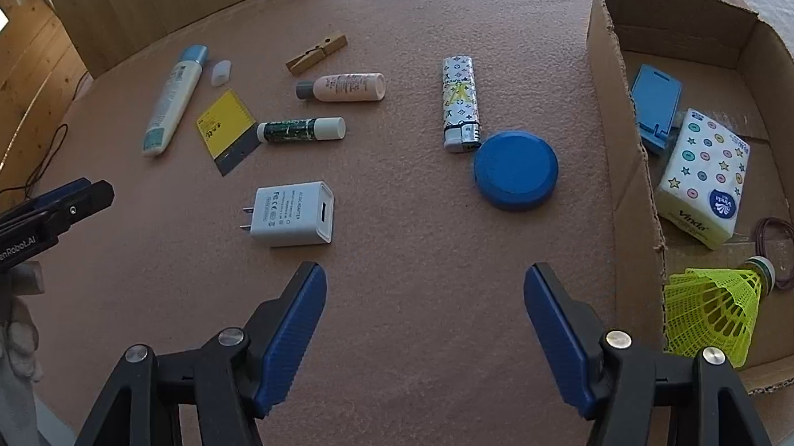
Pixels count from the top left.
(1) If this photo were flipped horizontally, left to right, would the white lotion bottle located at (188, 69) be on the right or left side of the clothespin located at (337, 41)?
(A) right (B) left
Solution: (A) right
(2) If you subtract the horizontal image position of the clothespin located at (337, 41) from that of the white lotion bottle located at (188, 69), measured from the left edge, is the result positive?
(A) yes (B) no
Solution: (B) no
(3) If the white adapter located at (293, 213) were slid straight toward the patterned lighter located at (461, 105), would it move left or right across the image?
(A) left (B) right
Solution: (B) right
